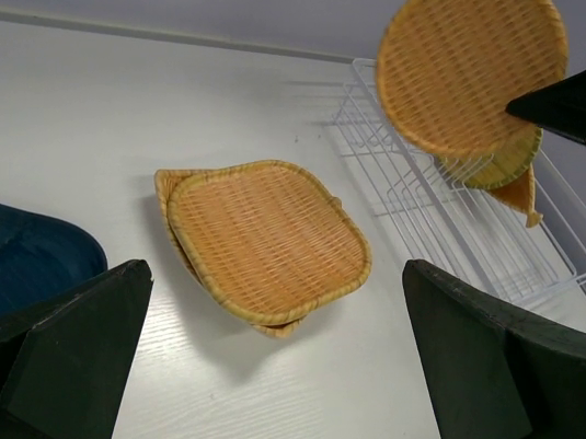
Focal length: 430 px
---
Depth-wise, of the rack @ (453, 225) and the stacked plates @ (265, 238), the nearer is the stacked plates.
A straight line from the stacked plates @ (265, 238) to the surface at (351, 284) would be 102mm long.
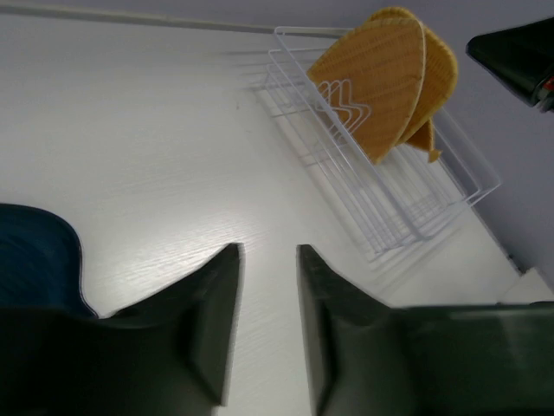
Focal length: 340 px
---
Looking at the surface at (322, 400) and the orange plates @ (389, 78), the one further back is the orange plates @ (389, 78).
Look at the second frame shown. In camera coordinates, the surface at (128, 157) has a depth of 432mm.
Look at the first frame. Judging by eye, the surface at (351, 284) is 446mm from the camera.
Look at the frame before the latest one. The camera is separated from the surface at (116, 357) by 122mm.
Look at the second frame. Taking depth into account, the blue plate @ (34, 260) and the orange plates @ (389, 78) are 542mm apart.
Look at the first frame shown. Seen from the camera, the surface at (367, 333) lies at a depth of 508mm.
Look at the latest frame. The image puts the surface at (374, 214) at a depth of 592mm.
